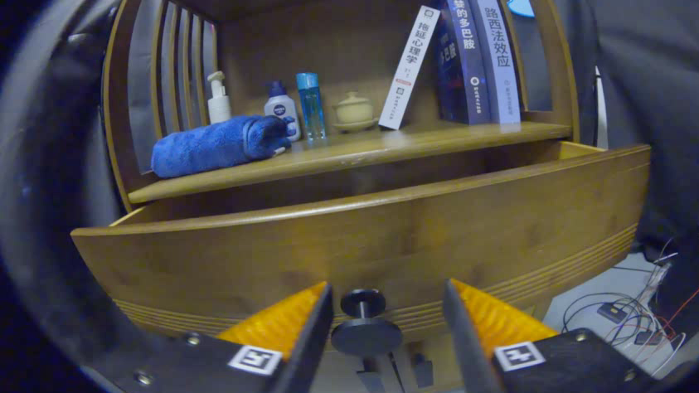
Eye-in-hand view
depth of the white bottle at (283, 109) Answer: 48.7 centimeters
The pump bottle at (219, 98) to the spot at (385, 152), how far? Answer: 39.2 centimeters
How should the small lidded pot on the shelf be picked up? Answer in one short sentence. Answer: Grip it gently around the body and keep it upright so the lid doesn't fall off.
For this image, determine the depth of point (366, 352). Answer: 12.6 centimeters
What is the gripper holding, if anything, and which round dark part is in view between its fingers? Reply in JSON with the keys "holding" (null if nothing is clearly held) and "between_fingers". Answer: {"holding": null, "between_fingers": "drawer knob"}
Is the rolled blue towel at (219, 143) or the spot at (385, 152) the nearer one? Answer: the spot at (385, 152)
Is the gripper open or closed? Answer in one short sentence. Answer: The gripper is open, with a gap between its two fingers.
